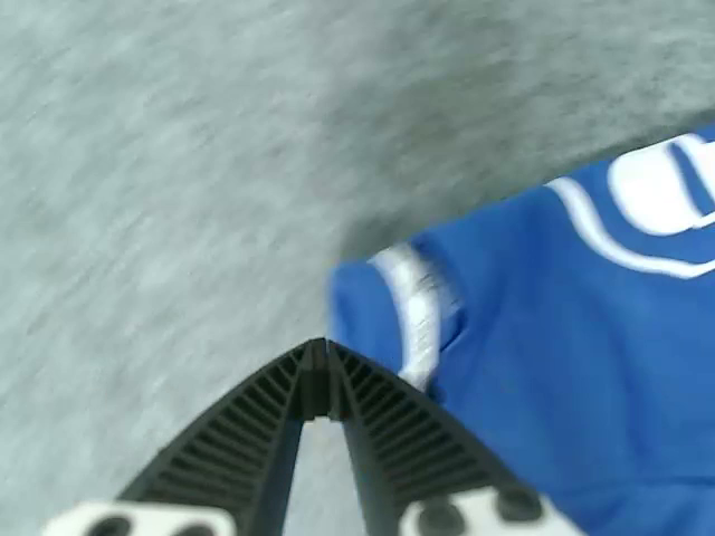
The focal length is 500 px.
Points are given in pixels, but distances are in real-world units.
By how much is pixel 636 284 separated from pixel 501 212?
0.058 m

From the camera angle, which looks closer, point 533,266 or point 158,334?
point 533,266

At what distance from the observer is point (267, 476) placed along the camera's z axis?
8.7 centimetres

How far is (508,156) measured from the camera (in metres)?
0.196

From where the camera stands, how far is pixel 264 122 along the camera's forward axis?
0.200m

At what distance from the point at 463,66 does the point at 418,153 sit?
3.6 cm

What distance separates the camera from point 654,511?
0.202 meters

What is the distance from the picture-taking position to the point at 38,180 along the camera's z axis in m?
0.207

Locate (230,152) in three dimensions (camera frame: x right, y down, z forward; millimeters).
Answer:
(-50, -47, 203)

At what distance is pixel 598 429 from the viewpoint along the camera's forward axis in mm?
200

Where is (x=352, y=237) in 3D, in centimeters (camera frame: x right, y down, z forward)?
(-0.1, -1.3, 20.4)

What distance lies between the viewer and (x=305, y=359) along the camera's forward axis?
0.121m

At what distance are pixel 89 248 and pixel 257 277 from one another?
71mm

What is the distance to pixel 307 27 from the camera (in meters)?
0.195

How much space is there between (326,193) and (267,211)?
0.025m

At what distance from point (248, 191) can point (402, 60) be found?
0.259 ft

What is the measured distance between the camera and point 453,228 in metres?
0.182

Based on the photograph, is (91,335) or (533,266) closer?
(533,266)

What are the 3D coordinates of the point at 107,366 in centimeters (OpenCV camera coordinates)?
(-10.6, 4.2, 21.6)

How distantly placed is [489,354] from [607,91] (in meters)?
0.109

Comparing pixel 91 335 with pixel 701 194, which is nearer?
pixel 701 194
